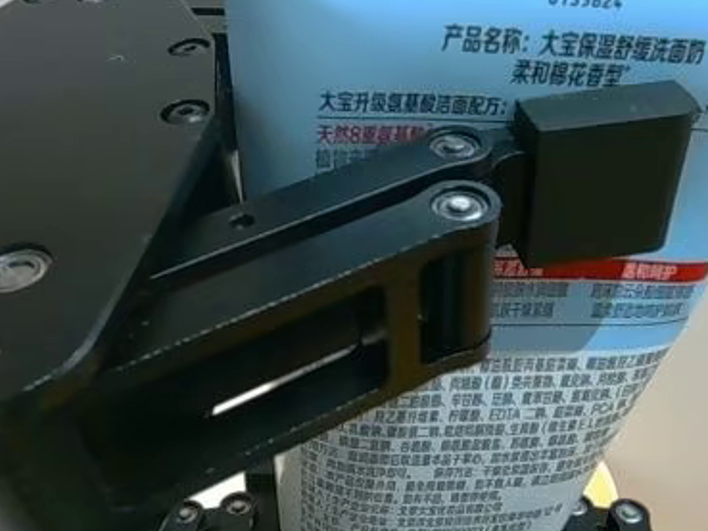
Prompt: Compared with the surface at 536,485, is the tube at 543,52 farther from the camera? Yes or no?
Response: No

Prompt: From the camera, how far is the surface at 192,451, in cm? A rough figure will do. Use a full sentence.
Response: By my estimate, the surface at 192,451 is 7 cm from the camera.

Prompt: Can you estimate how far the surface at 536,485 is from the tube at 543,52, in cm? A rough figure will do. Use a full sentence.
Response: The distance from the tube at 543,52 to the surface at 536,485 is 7 cm.

